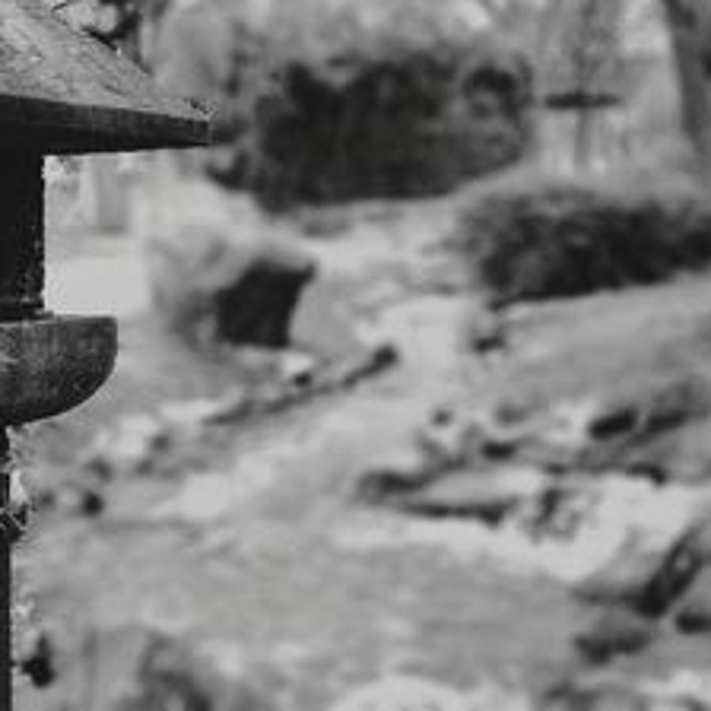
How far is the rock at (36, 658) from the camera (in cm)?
459.2
